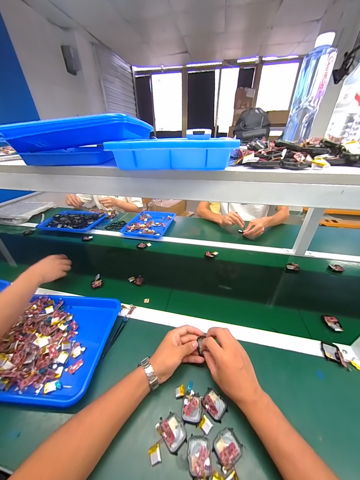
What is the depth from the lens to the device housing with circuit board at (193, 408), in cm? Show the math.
Edge pixels: (194, 393), (190, 423)
Real span across the view ≈ 6.2 cm
Span in the image = √((194 − 190)² + (423 − 393)²) = 30 px
Focal length ≈ 170 px
Distance from the camera = focal length × real span ÷ span in the image = 170 × 6.2 ÷ 30 = 35.1 cm
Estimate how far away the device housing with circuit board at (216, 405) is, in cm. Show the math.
Edge pixels: (204, 394), (224, 414)
Real span across the view ≈ 5.7 cm
Span in the image = √((224 − 204)² + (414 − 394)²) = 28 px
Distance from the camera = focal length × real span ÷ span in the image = 170 × 5.7 ÷ 28 = 34.6 cm
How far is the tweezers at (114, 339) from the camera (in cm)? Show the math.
Edge pixels: (126, 316), (101, 359)
Real span across the view ≈ 14.0 cm
Span in the image = √((126 − 101)² + (359 − 316)²) = 50 px
Distance from the camera = focal length × real span ÷ span in the image = 170 × 14.0 ÷ 50 = 47.6 cm
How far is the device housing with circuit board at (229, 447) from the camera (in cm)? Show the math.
Edge pixels: (218, 432), (233, 467)
Real span across the view ≈ 6.7 cm
Span in the image = √((233 − 218)² + (467 − 432)²) = 38 px
Distance from the camera = focal length × real span ÷ span in the image = 170 × 6.7 ÷ 38 = 30.0 cm
